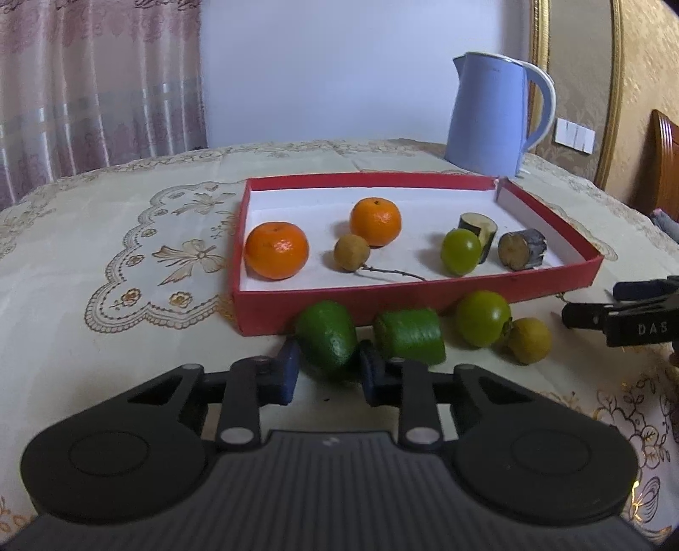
Q: Need the closer of the red tray at pixel x=425, y=297 and the brown longan at pixel x=351, y=252 to the camera.
A: the red tray
Q: How far is the green round fruit at pixel x=461, y=251 located from the brown longan at pixel x=351, y=252?
A: about 8.3 centimetres
Q: How wide must the gripper open to fit around the brown longan at pixel x=351, y=252?
A: about 2.6 centimetres
Q: Farther one, the yellow-brown longan at pixel x=528, y=340 or the blue electric kettle at pixel x=492, y=115?
A: the blue electric kettle
Q: the green round fruit at pixel x=461, y=251 or the green tomato-like fruit at pixel x=484, y=319 nearer to camera
A: the green tomato-like fruit
